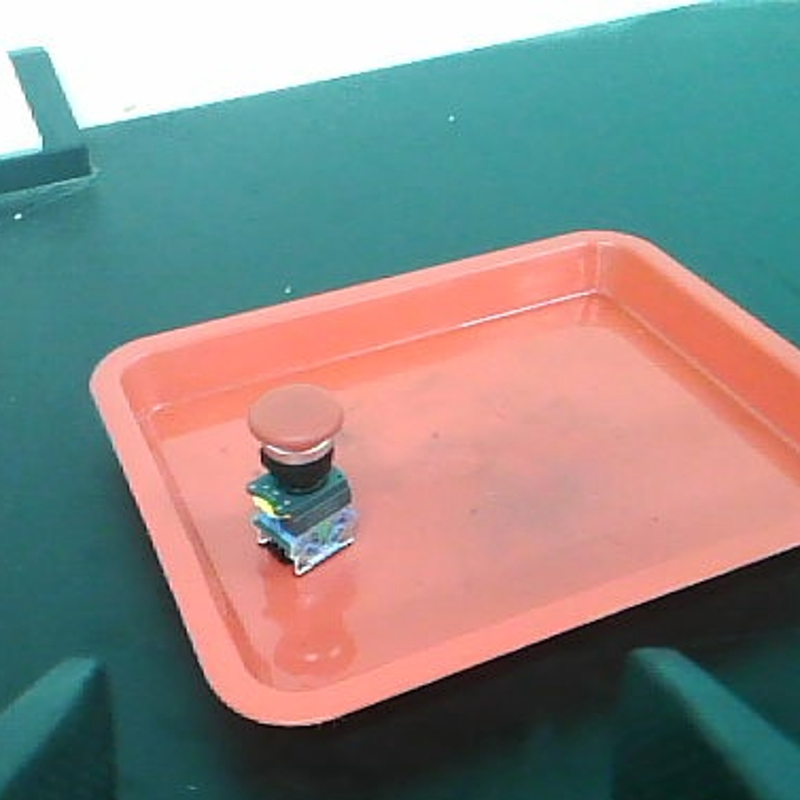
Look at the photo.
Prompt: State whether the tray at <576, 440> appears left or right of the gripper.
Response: right

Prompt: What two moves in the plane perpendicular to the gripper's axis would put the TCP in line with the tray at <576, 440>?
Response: 10.7 cm right; 10.9 cm down

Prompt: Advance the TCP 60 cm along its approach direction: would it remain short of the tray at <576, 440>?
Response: no

